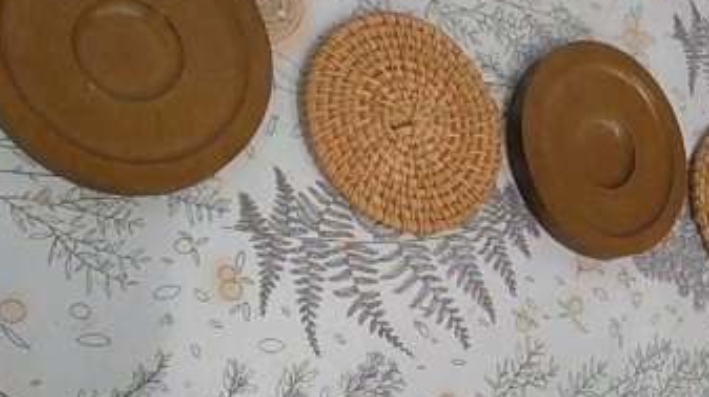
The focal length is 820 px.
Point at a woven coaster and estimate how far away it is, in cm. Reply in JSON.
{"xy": [398, 110], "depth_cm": 35.4}
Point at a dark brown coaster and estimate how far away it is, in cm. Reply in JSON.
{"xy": [118, 51], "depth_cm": 29.9}
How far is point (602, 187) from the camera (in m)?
0.403
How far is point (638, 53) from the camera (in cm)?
44.0
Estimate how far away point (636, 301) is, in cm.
41.5
